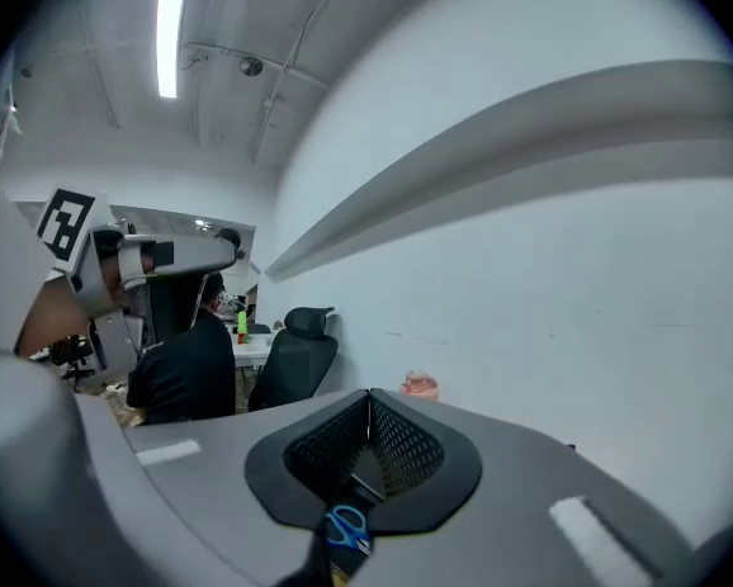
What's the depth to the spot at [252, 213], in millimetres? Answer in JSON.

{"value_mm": 2354}

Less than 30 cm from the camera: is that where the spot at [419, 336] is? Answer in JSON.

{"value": false}

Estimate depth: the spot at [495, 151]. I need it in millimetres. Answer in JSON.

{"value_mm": 354}

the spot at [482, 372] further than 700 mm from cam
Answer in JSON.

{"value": false}

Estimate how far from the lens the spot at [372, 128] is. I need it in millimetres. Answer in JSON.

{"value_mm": 581}

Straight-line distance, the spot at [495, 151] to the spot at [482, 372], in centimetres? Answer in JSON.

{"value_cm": 54.4}

